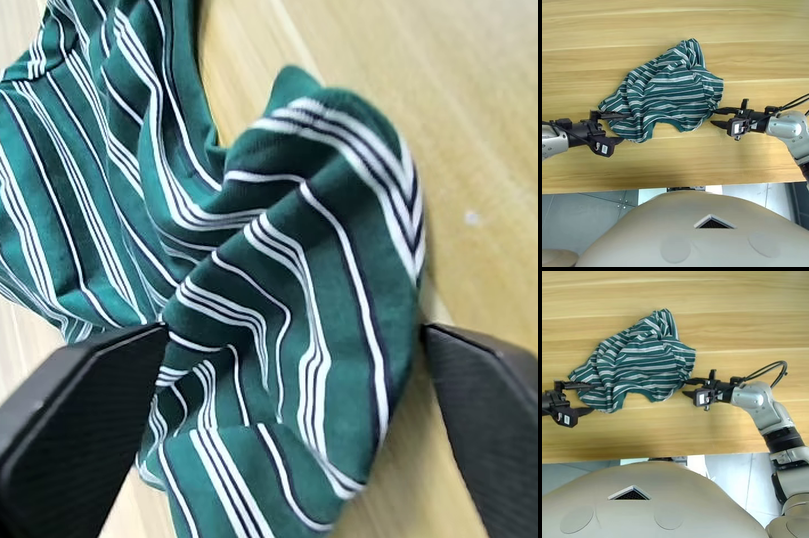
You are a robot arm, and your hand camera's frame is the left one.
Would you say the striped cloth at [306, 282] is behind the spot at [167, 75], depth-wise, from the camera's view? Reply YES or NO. NO
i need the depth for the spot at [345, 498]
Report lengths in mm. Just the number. 97
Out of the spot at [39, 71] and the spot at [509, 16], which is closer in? spot at [509, 16]
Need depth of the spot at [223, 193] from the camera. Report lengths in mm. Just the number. 118
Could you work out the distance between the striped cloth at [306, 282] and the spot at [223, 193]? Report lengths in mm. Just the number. 41
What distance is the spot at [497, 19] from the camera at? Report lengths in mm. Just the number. 86
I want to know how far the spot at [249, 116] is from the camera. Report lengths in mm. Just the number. 140
